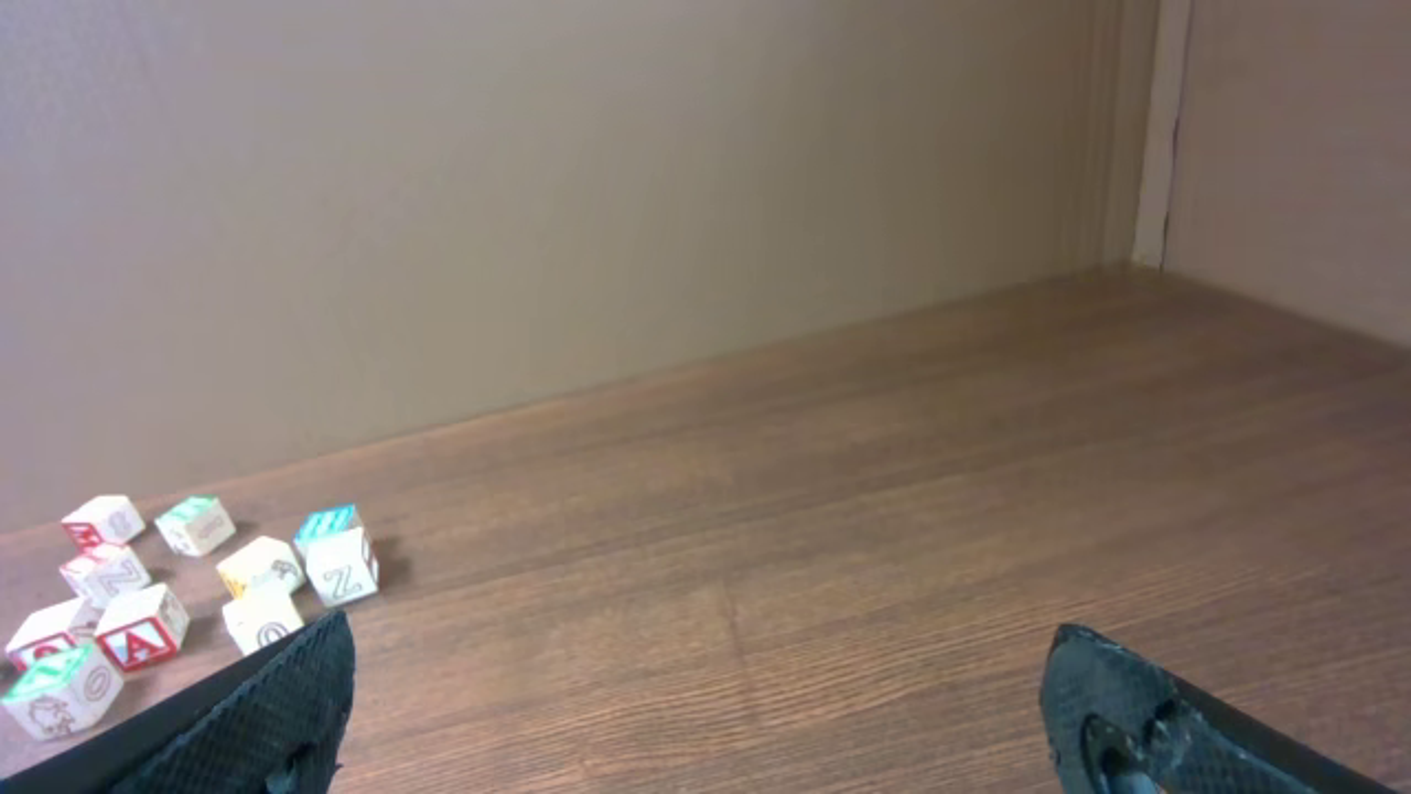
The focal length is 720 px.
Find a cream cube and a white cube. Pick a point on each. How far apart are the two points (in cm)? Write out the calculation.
Cream cube: pixel (192, 526), depth ≈ 49.0 cm
White cube: pixel (104, 521), depth ≈ 51.5 cm
Offset across the image ≈ 8.2 cm
Depth offset = 51.5 − 49.0 = 2.5 cm
Total distance = √(offset across the image² + depth offset²) = √(8.2² + 2.5²) = 8.6 cm
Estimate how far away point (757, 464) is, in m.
0.478
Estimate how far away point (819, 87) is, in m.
0.585
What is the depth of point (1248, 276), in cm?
62.0
